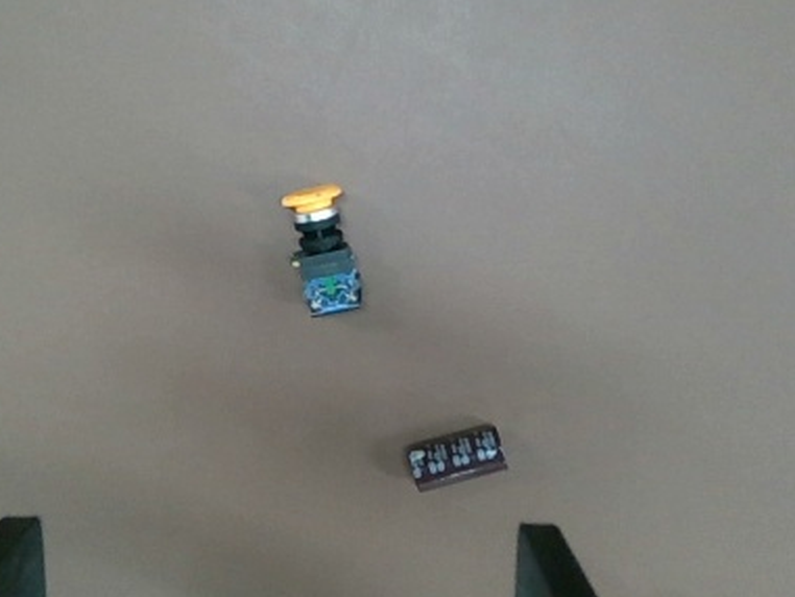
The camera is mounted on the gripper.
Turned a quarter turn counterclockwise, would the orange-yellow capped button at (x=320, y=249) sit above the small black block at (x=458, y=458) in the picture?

no

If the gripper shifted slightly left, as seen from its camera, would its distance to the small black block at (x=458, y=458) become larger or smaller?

larger

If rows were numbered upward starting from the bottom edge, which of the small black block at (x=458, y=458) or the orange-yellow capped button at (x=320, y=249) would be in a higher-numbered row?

the orange-yellow capped button

